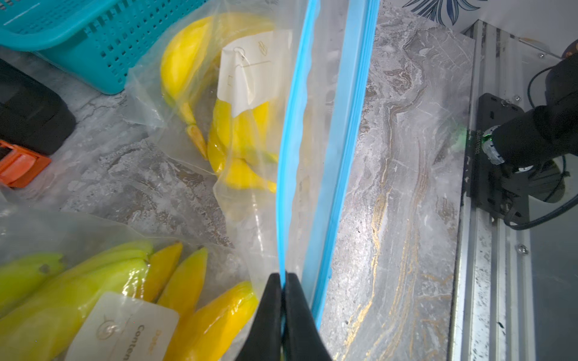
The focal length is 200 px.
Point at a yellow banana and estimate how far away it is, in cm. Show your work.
Pixel: (179, 296)
Edge pixels: (174, 272), (202, 287)
Size in the image = √((202 - 174)² + (287 - 272)²) = 32 px
Real size ≈ 2.8 cm
Distance = focal length · real size / size in the image = 200 · 2.8 / 32 = 17.5 cm
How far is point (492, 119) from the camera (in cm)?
32.5
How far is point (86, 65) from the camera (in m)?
0.208
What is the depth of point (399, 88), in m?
0.335
